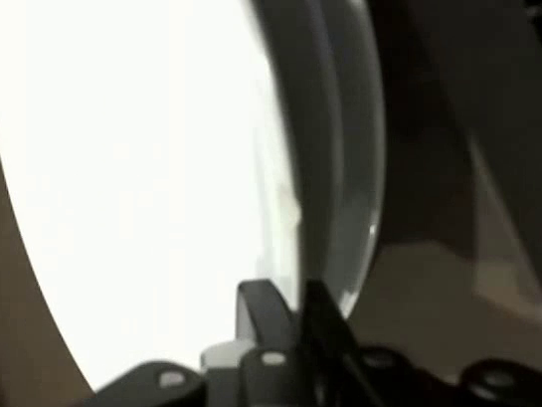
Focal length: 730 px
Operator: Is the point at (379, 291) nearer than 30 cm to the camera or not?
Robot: yes
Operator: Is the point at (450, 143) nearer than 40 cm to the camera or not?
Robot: yes
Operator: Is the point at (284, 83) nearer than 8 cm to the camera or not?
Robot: no
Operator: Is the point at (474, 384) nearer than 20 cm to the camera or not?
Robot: yes
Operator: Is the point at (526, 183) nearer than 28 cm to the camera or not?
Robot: yes
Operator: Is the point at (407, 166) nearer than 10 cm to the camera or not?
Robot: no
